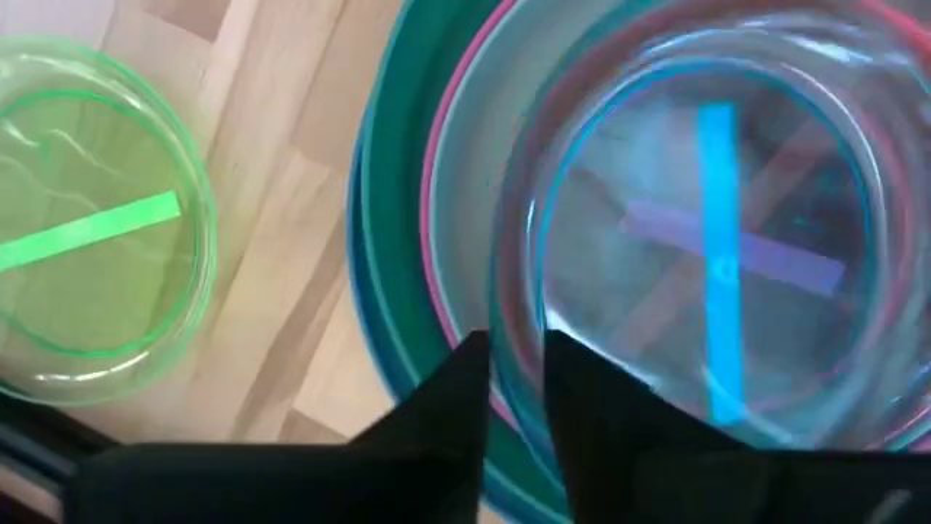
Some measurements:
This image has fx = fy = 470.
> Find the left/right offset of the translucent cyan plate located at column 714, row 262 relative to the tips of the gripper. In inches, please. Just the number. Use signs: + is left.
-2.9
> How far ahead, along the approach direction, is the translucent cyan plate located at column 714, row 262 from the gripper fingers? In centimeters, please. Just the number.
5.4
